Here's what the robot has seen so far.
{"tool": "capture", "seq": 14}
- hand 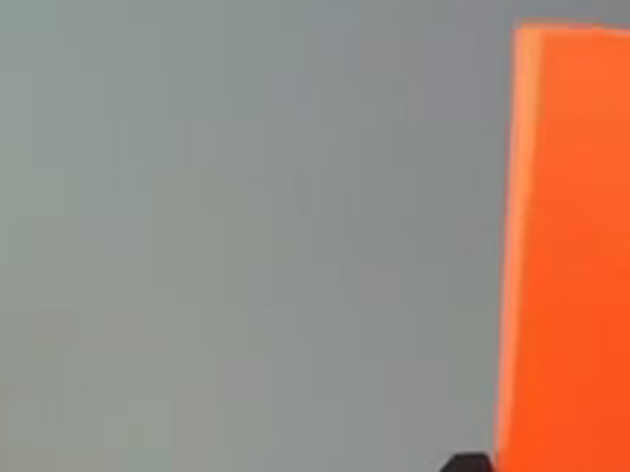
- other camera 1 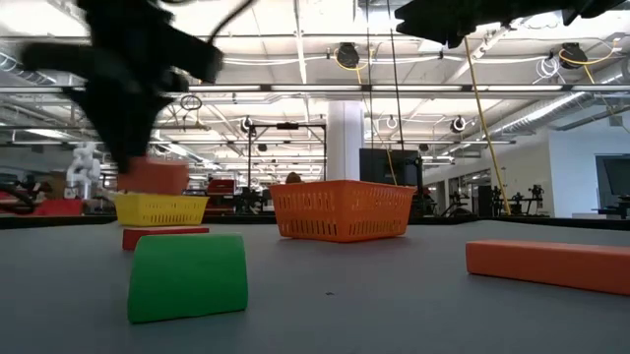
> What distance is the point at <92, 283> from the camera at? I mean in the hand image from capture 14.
The camera is 252 millimetres from the point at <92, 283>.
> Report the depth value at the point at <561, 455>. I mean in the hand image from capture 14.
Maybe 96 millimetres.
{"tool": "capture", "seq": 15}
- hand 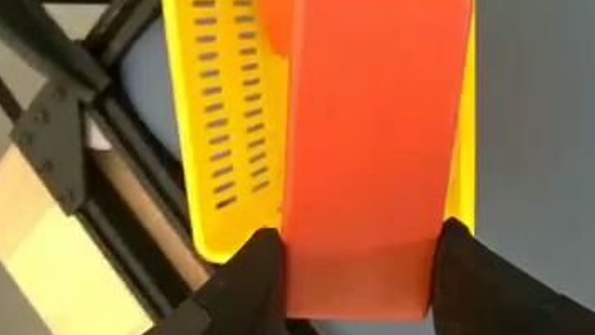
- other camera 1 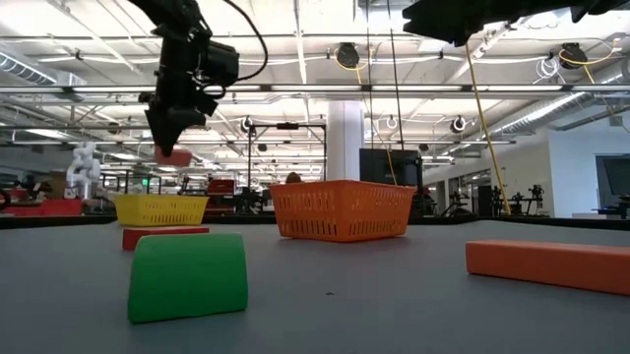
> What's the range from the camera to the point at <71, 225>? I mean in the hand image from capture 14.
249 millimetres.
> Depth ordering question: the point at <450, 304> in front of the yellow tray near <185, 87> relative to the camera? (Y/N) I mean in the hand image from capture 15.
Y.
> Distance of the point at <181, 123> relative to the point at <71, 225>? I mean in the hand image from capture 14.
Around 45 millimetres, point to point.
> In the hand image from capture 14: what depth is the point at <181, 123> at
About 222 millimetres.
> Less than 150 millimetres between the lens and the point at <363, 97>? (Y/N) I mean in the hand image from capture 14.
N.
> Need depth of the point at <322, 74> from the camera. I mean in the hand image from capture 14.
200 millimetres.
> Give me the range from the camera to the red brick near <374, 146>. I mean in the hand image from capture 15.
It's 98 millimetres away.
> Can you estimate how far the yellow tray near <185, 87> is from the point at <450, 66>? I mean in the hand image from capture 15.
It's about 143 millimetres.
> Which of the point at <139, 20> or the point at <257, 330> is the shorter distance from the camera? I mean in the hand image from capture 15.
It's the point at <257, 330>.
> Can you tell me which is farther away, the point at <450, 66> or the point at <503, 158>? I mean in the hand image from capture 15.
Looks like the point at <503, 158>.
